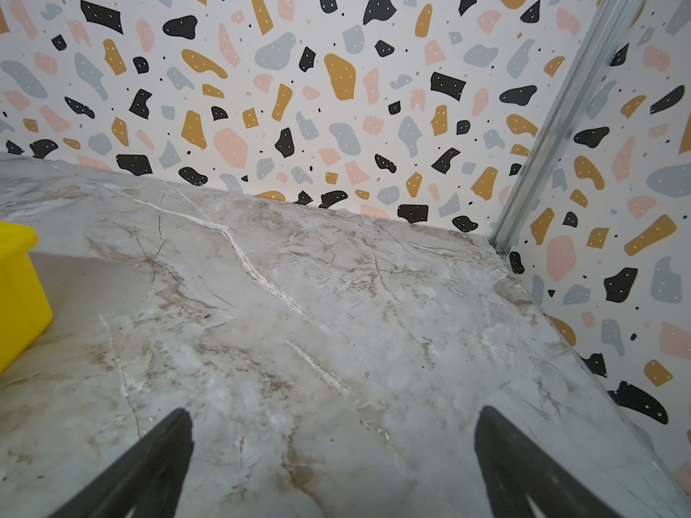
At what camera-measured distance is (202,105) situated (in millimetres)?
449

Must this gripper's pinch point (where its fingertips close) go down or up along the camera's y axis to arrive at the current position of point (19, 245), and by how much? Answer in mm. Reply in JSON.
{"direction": "up", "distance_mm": 58}

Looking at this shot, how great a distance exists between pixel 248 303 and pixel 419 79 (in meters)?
0.391

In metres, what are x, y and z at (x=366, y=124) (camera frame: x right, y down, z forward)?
(0.032, -0.203, 0.469)

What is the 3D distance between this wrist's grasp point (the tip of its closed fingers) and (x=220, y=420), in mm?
138

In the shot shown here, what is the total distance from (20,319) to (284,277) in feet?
0.680

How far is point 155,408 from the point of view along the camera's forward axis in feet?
0.630

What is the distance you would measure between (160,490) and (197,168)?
512 millimetres

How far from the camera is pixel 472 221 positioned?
552 mm

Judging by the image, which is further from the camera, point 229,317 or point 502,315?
point 502,315

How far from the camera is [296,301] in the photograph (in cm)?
29.9

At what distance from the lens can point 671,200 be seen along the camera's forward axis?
32.0cm

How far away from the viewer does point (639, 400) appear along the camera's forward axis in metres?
0.318

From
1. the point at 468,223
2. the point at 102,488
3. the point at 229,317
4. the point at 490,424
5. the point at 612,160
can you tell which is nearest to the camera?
the point at 102,488

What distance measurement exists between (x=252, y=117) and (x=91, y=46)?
239 mm

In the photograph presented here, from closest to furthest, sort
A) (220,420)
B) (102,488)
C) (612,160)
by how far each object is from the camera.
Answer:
(102,488)
(220,420)
(612,160)

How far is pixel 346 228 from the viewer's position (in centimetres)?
44.9

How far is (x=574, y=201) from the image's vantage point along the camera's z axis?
432mm

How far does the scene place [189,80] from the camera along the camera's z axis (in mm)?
432

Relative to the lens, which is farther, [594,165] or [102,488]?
[594,165]

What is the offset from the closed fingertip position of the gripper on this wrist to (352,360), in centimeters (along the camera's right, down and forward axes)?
(1.0, 3.3, 16.0)

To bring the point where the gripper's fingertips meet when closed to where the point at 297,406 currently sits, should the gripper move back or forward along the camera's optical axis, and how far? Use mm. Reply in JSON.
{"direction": "forward", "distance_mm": 118}

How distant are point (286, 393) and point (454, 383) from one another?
144 mm

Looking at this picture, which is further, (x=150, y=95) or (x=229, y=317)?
(x=150, y=95)

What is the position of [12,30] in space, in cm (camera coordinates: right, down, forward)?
(-47.5, -30.6, 39.1)

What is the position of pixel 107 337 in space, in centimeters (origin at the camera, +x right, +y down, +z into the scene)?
(-19.1, 5.9, 22.5)

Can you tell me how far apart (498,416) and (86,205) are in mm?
489
